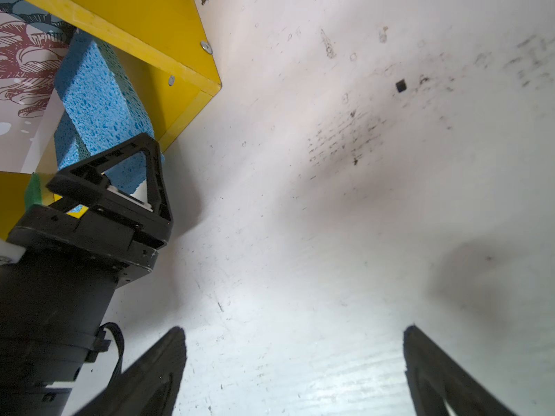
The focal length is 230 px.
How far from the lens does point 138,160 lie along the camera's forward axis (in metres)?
0.20

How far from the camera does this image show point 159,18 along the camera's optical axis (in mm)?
167

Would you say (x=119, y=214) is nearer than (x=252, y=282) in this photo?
Yes

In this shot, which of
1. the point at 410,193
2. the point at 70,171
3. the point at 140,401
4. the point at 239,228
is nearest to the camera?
the point at 140,401

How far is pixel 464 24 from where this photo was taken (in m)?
0.10

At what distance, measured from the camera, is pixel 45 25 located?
1.409 ft

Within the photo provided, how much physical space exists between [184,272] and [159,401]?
5.77 inches

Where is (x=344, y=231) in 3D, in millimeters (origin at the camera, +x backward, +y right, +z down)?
(-133, 39, 13)

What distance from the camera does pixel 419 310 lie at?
0.11 m

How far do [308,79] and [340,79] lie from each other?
0.02 m

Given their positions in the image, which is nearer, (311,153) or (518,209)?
(518,209)

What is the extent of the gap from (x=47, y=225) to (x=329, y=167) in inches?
5.94

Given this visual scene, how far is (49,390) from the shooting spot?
0.13 m

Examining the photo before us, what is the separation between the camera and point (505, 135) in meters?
0.09

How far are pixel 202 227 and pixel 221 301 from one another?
60 mm

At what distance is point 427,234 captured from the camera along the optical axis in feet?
0.35

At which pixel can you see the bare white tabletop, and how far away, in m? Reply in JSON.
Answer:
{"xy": [359, 216], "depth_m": 0.128}

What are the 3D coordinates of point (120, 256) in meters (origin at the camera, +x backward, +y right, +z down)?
(-0.147, -0.093, 0.027)
